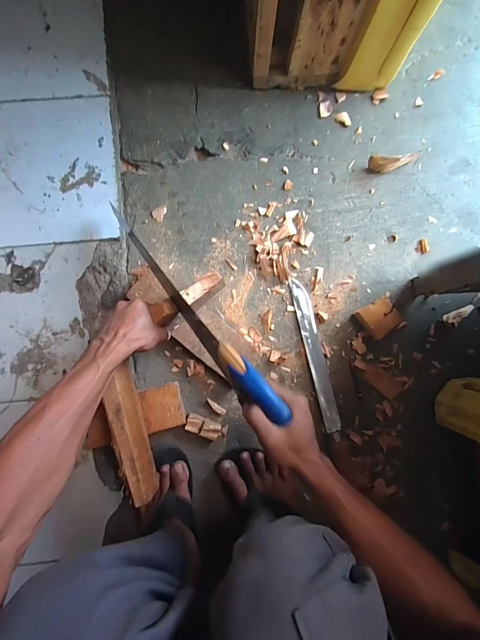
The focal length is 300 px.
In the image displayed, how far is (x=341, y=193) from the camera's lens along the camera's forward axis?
2.026 ft

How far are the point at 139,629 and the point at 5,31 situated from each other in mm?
965

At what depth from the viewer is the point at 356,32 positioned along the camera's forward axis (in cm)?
51.1

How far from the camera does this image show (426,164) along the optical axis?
614 millimetres

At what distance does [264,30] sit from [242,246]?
355mm

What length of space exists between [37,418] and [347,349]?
1.673ft

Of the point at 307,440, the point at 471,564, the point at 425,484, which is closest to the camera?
the point at 307,440

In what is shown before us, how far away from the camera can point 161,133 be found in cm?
62.4

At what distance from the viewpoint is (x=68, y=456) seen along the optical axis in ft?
1.093

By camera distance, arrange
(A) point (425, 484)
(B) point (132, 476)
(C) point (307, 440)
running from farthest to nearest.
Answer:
(A) point (425, 484) > (B) point (132, 476) > (C) point (307, 440)

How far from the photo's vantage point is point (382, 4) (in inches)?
18.26

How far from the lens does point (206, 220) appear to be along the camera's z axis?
0.612 m

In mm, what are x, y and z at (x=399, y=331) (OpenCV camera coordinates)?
(314, 23, 599)

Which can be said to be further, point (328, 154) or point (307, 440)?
point (328, 154)

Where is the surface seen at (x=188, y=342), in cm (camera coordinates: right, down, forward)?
(-9.7, 4.3, 57.5)

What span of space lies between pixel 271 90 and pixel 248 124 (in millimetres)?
85

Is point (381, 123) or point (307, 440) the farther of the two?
point (381, 123)

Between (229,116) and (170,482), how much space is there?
2.365 ft

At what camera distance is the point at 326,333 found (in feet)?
1.964

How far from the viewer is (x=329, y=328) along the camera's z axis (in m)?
0.599

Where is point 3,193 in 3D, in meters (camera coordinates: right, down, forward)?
(-0.462, -0.247, 0.596)

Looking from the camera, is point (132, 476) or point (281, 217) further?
point (281, 217)

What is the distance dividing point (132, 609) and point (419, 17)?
2.724ft
